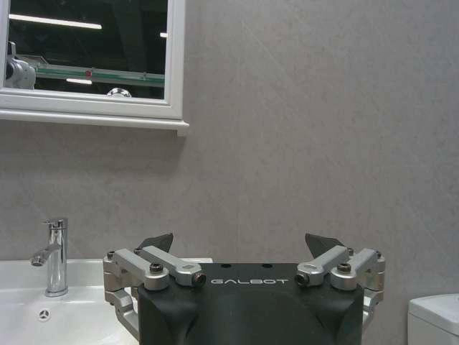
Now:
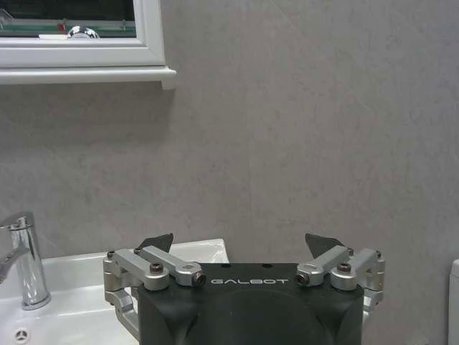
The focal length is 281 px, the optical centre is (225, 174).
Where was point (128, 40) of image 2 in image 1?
[157, 101]
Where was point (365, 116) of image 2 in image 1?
[334, 169]
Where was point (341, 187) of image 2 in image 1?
[313, 225]
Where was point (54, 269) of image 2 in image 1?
[74, 268]
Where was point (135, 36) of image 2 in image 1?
[162, 98]
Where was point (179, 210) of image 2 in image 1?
[179, 230]
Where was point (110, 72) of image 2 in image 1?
[142, 121]
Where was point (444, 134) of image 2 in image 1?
[399, 190]
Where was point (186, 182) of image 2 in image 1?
[187, 209]
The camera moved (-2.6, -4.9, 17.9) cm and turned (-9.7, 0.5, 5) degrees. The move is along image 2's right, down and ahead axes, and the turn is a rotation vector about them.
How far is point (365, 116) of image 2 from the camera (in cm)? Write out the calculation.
Same point in image 1: (334, 169)
Lens distortion: small
Without the rotation = (334, 169) rotated by (9.7, -0.5, -5) degrees = (330, 111)
Shift in x = 330 - 365 = -35 px
Pixels from centre = 330 - 225 = 105 px
Depth = (focal length * move right - pixels from centre * move ahead) / shift = (281 * (-2.6) - 105 * 17.9) / (-35) = (-730.6 - 1879.5) / (-35) = -2610.1 / (-35) = 74.6 cm
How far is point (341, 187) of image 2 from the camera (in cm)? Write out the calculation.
Same point in image 1: (313, 225)
Lens distortion: small
Without the rotation = (313, 225) rotated by (9.7, -0.5, -5) degrees = (311, 169)
Shift in x = 311 - 341 = -30 px
Pixels from centre = 311 - 225 = 86 px
Depth = (focal length * move right - pixels from centre * move ahead) / shift = (281 * (-2.6) - 86 * 17.9) / (-30) = (-730.6 - 1539.4) / (-30) = -2270 / (-30) = 75.7 cm
